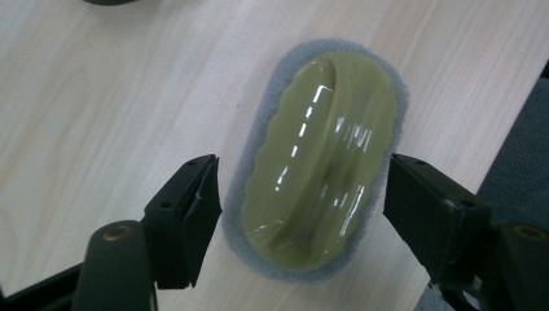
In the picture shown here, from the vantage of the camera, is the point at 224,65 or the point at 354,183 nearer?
the point at 354,183

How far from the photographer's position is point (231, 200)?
0.520 feet

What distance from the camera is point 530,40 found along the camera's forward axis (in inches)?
7.06

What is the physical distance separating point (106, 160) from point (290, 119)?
0.113 meters

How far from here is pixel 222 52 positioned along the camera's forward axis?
16.9 centimetres

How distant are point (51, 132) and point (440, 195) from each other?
199mm

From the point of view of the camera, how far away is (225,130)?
0.560 feet

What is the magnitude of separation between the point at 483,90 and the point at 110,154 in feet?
0.773

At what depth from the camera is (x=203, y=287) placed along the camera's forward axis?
0.173 m

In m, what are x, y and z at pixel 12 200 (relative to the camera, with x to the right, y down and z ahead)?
(-0.155, 0.026, 0.165)

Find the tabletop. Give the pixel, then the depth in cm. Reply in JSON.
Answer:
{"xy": [110, 97], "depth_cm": 16.6}

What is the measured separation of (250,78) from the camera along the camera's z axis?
0.171 m

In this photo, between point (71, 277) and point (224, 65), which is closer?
point (71, 277)

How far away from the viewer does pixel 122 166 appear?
0.168 metres

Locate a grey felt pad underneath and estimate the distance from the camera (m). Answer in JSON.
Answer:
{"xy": [253, 254], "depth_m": 0.150}

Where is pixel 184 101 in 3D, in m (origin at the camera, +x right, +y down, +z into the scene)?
(-0.054, -0.032, 0.169)

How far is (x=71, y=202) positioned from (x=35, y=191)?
22 millimetres

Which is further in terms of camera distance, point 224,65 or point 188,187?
point 224,65

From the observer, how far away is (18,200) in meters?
0.165
